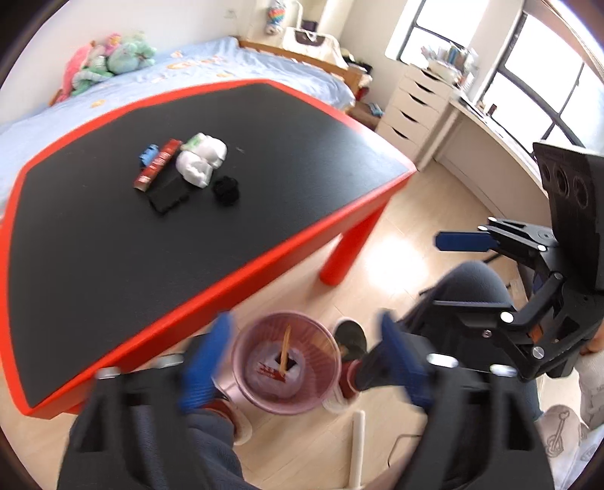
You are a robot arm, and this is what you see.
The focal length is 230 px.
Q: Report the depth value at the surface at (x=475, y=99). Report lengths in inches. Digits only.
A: 46.4
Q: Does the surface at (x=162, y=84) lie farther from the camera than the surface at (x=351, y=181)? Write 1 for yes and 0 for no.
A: 1
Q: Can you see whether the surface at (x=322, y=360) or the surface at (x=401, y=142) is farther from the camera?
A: surface at (x=401, y=142)
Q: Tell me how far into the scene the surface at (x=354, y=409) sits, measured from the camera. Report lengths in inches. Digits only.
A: 21.6
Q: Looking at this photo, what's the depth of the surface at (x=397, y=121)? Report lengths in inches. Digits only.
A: 51.5
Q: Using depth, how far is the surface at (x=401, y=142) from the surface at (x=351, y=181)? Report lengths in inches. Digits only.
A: 55.7
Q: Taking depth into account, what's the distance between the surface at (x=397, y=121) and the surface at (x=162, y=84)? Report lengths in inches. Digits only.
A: 55.5
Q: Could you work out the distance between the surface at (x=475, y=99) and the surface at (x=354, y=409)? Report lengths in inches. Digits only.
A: 87.4
